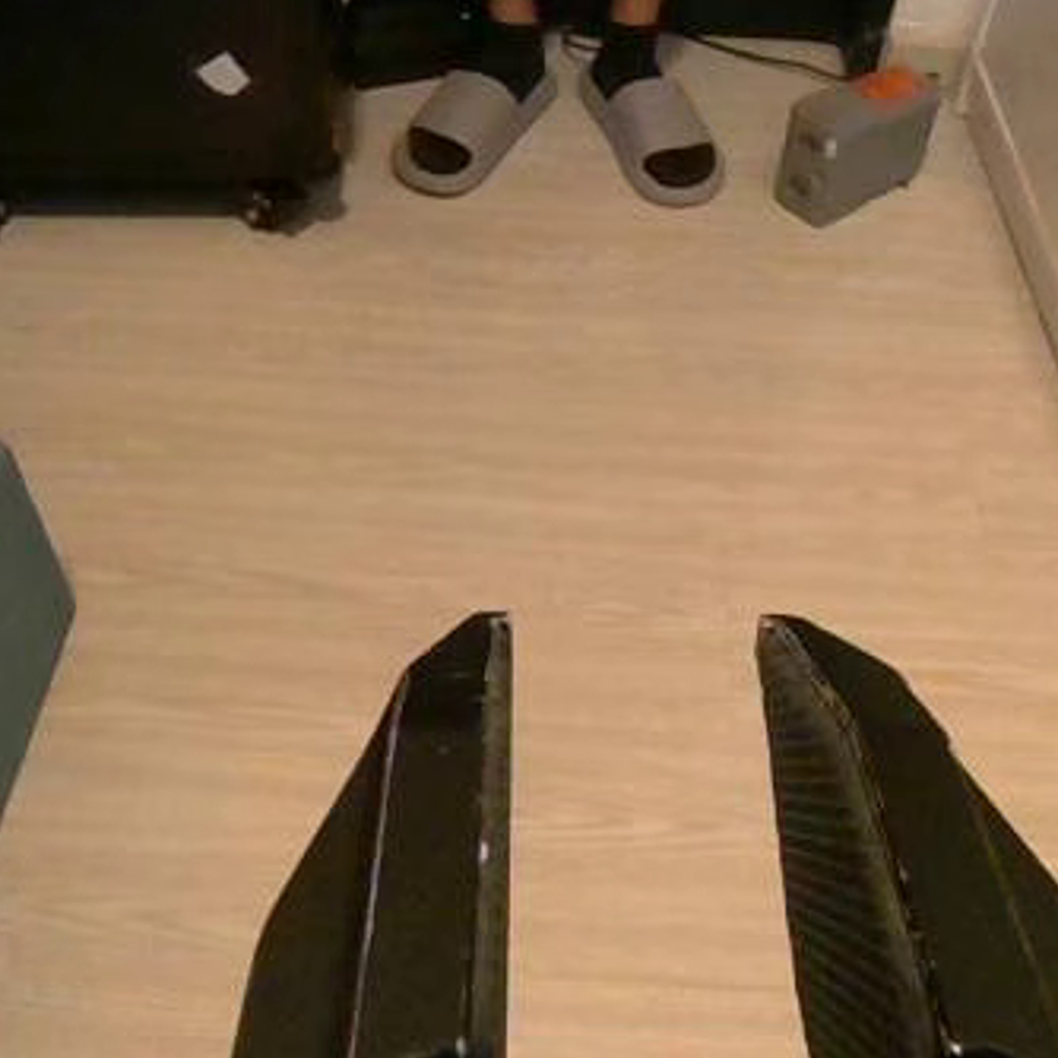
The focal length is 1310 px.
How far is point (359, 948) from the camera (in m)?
0.073
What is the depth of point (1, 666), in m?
0.910
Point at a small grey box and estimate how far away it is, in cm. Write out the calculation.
Position in the image: (860, 131)
Edges: (776, 181), (940, 99)
Apparent size = √((940 − 776)² + (181 − 99)²) = 183 px
Real size ≈ 19.4 cm
Distance from the camera = focal length × real size / apparent size = 1310 × 19.4 / 183 = 138.9 cm
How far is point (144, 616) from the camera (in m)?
1.041
